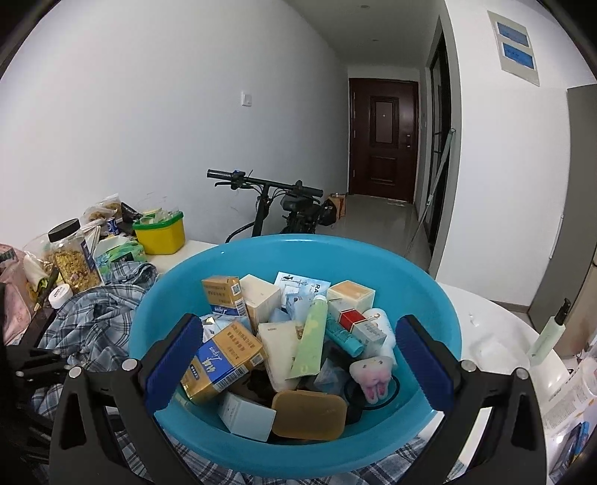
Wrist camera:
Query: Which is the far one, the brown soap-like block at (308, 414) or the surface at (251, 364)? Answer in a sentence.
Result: The surface at (251, 364) is deeper.
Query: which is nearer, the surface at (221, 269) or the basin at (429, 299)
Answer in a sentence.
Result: The nearer one is the basin at (429, 299).
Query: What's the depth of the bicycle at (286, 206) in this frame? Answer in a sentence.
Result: That's 50.6 inches.
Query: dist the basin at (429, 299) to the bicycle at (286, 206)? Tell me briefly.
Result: 44.2 inches
